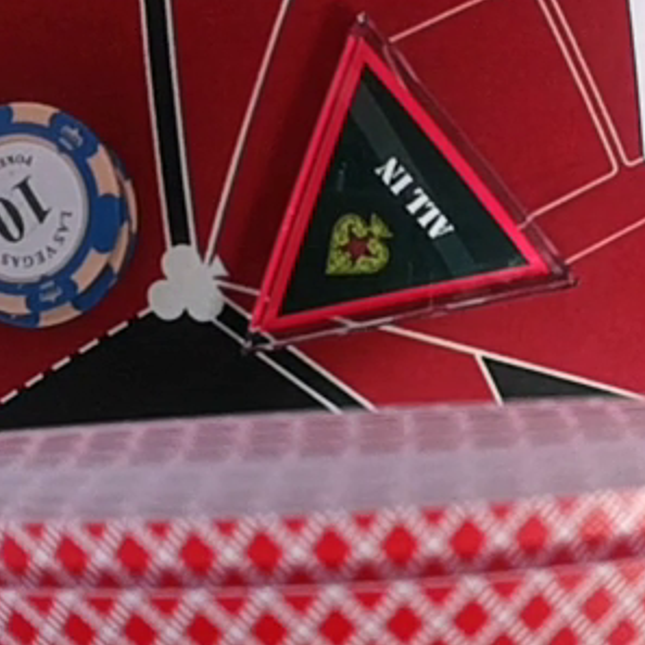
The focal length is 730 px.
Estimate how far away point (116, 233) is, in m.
0.127
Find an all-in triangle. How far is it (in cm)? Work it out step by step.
Pixel: (400, 224)
Edges: (253, 322), (468, 146)
Size in the image = √((468 − 253)² + (322 − 146)²) = 278 px
True size ≈ 5.5 cm
Distance from the camera = focal length × true size / size in the image = 730 × 5.5 / 278 = 14.4 cm
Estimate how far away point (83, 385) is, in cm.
14.9
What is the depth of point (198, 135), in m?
0.136
